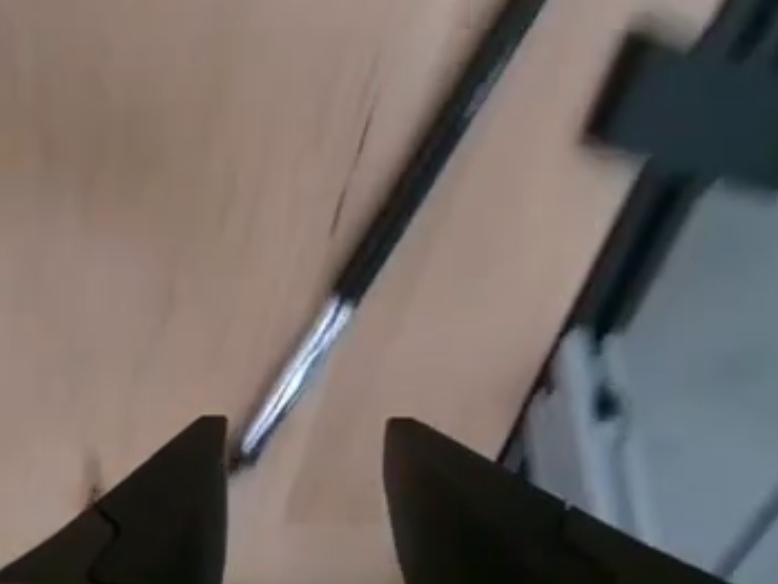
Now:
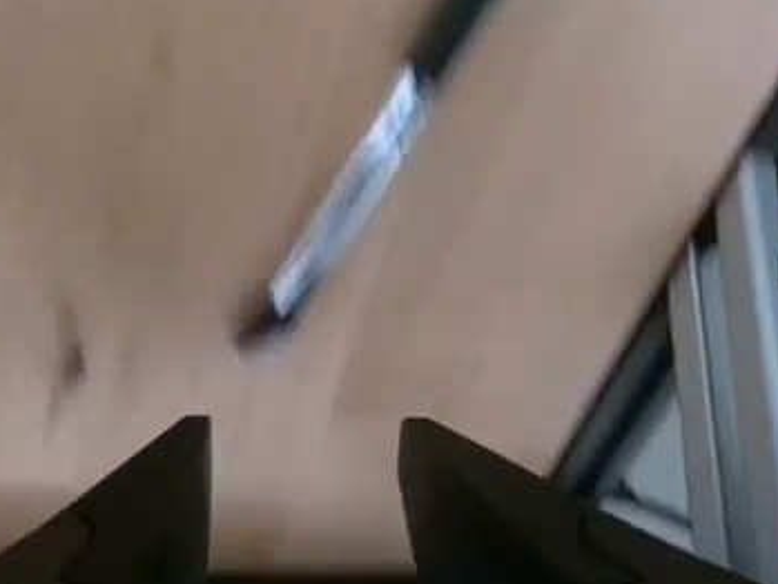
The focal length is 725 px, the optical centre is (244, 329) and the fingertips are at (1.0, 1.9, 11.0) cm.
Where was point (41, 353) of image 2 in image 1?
[70, 491]
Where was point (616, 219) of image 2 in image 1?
[483, 374]
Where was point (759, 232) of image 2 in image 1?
[580, 381]
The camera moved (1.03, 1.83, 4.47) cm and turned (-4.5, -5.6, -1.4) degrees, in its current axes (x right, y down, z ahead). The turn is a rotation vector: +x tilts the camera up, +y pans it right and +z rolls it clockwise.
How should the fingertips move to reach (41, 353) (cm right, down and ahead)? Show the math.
Same point in image 1: (70, 491)
Lens distortion: small
Corrected for the turn = (70, 491) rotated by (4.5, 5.6, 1.4) degrees = (142, 426)
Parallax in x = 142 - 41 = 101 px
Pixels from centre = 142 - 244 = -102 px
Depth = (focal length * move right - pixels from centre * move ahead) / parallax = (725 * 1.03 - (-102) * 4.47) / 101 = (746.75 - (-455.94)) / 101 = 1202.69 / 101 = 11.9 cm
Right of the camera = (x - centre x) * depth / focal length = (41 - 244) * 11.9 / 725 = -3.3 cm
Down from the camera = (y - centre y) * depth / focal length = (353 - 329) * 11.9 / 725 = 0.4 cm
From the fingertips = (right, down, depth) - fingertips = (-3.3, 0.4, 11.9) - (1.0, 1.9, 11.0) = (-4.3, -1.5, 0.9) cm
Between the fingers? maybe
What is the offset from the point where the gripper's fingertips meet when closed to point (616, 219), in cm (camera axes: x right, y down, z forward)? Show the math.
Same point in image 1: (483, 374)
Lens distortion: small
Corrected for the turn = (483, 374) rotated by (4.5, 5.6, 1.4) degrees = (563, 325)
Parallax in y = 325 - 219 = 106 px
Pixels from centre = 325 - 329 = -4 px
Depth = (focal length * move down - pixels from centre * move ahead) / parallax = (725 * 1.83 - (-4) * 4.47) / 106 = (1326.75 - (-17.88)) / 106 = 1344.63 / 106 = 12.7 cm
Right of the camera = (x - centre x) * depth / focal length = (616 - 244) * 12.7 / 725 = 6.5 cm
Down from the camera = (y - centre y) * depth / focal length = (219 - 329) * 12.7 / 725 = -1.9 cm
From the fingertips = (right, down, depth) - fingertips = (6.5, -1.9, 12.7) - (1.0, 1.9, 11.0) = (5.5, -3.8, 1.7) cm
Between the fingers? no
